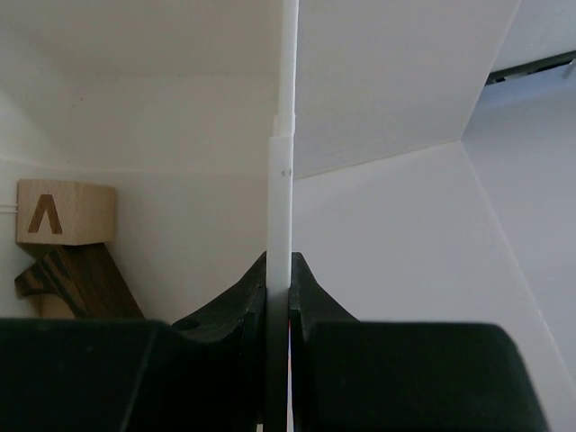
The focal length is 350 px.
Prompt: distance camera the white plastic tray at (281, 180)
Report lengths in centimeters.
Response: 10.2 centimeters.

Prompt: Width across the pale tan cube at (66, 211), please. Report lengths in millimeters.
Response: 31 millimeters.

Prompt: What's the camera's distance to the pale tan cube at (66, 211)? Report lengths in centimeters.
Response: 16.9 centimeters.

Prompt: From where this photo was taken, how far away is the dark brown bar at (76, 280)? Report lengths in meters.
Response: 0.168 meters.

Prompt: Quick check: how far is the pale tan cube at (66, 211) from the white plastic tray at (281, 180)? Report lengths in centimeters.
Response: 12.7 centimeters.

